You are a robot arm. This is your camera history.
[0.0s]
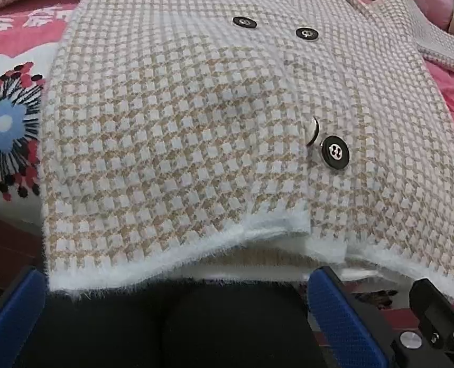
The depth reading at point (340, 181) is 9.7 inches.
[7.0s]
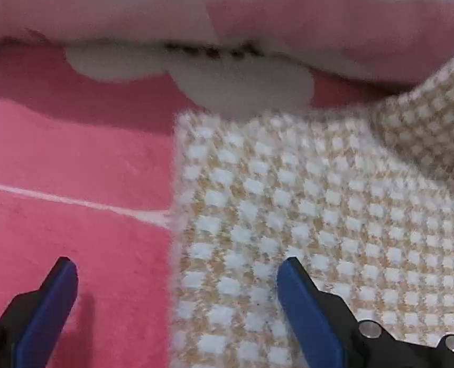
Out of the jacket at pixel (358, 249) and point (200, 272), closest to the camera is point (200, 272).
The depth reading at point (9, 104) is 7.5 inches.
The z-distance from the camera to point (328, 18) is 6.1 inches.
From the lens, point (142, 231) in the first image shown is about 8.4 inches away.
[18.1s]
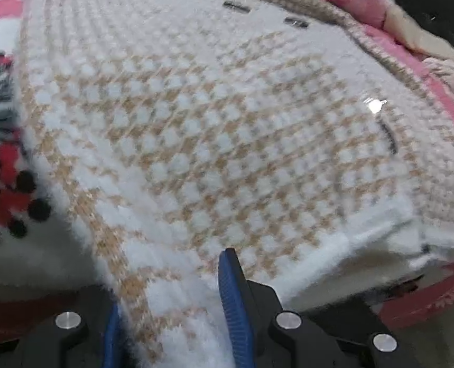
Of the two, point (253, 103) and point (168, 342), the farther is point (253, 103).
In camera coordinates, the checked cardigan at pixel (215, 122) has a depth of 6.0 inches.
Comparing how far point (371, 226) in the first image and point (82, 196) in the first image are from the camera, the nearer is point (82, 196) in the first image.
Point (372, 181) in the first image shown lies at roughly 9.8 inches from the camera.
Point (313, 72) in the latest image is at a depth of 7.5 inches.
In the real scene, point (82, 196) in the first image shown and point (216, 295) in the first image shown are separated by 4.7 inches, point to point.
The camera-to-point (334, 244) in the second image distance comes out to 5.6 inches.
